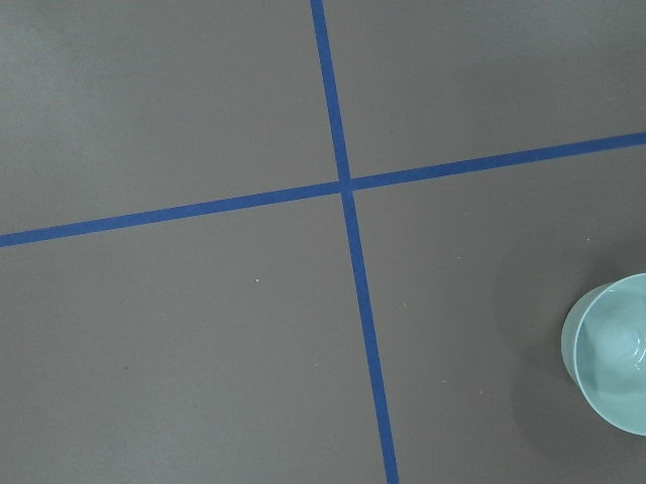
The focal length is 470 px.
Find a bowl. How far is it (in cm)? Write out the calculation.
Position in the image: (615, 353)
Edge pixels: (603, 285), (603, 417)
Span in the image = 417 - 285 = 132 px
Real span ~ 10.6 cm
Distance = focal length * real span / span in the image = 470 * 10.6 / 132 = 37.7 cm
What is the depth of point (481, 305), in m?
0.394
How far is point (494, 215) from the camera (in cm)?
39.3
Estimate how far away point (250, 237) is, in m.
0.397
